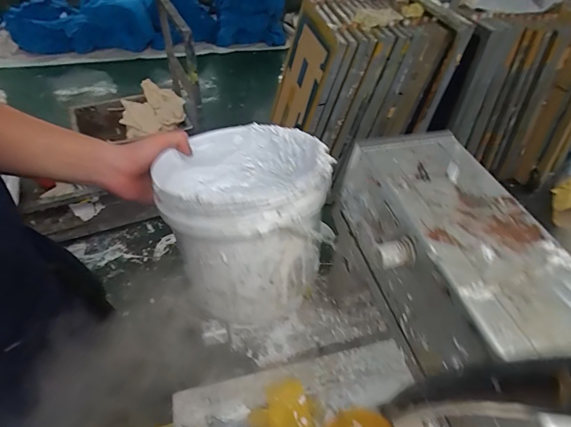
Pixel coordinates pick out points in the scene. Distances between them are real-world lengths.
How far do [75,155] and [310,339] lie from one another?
386 millimetres

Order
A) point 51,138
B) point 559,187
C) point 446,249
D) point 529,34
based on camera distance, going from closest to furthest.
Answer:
point 446,249 < point 51,138 < point 559,187 < point 529,34

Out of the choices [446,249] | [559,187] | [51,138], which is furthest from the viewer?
[559,187]

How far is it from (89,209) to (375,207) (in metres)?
1.60

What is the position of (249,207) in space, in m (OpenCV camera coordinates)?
(-0.037, -0.007, 0.378)

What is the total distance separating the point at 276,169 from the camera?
0.56 m

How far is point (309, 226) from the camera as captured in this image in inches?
16.60

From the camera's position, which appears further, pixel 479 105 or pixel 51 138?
pixel 479 105

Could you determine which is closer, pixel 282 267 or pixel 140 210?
pixel 282 267

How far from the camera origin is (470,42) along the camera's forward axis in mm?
1352

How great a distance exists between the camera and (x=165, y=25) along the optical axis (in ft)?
5.44

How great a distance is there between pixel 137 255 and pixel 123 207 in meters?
0.23

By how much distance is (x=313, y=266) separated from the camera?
0.50 metres

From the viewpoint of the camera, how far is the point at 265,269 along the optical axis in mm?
437

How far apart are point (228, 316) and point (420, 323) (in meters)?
0.27

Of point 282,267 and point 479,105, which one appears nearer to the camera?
point 282,267

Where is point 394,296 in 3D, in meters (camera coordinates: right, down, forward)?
(0.101, 0.077, 0.339)

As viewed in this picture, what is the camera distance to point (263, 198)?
0.38 m

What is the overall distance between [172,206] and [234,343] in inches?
8.02

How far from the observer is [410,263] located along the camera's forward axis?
0.985ft

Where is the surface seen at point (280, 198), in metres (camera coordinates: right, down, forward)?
(-0.005, -0.016, 0.384)

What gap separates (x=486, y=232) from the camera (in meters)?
0.30

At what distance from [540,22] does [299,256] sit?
1.72 metres
